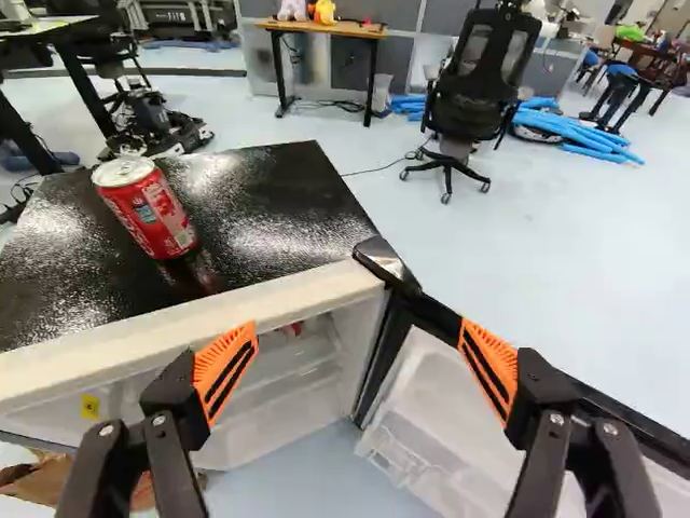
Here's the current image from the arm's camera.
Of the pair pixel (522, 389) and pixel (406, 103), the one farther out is pixel (406, 103).
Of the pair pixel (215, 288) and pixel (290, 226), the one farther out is pixel (290, 226).
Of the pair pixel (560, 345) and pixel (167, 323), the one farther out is pixel (560, 345).
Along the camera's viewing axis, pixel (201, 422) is five inches out.
